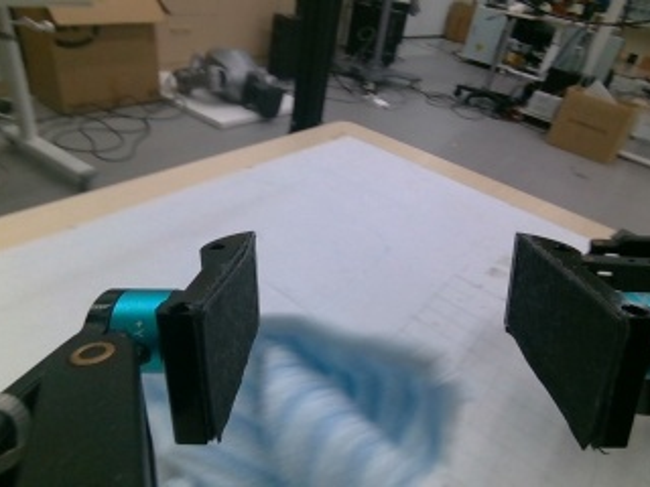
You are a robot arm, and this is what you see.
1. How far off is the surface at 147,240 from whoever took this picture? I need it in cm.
roughly 37.4 cm
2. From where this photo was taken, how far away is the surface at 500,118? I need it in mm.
roughly 3147 mm
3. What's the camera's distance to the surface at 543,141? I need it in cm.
roughly 284.7 cm
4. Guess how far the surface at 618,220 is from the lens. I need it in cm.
roughly 200.7 cm
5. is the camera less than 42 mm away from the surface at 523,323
no
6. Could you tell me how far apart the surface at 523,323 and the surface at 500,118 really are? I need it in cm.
roughly 341.9 cm
